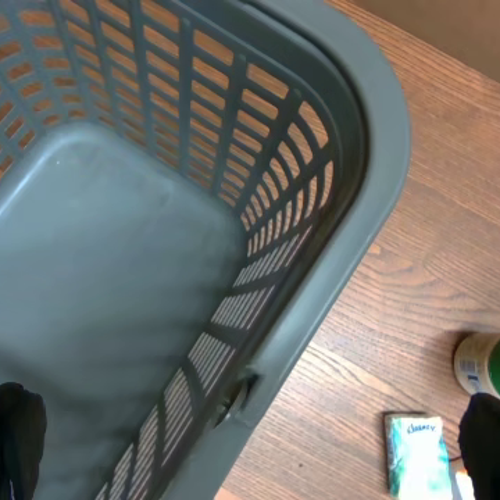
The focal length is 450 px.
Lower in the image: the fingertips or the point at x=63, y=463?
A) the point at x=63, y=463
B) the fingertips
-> A
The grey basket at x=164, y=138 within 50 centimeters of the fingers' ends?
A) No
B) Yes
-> B
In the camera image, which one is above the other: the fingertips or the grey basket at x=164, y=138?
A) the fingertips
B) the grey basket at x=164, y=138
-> B
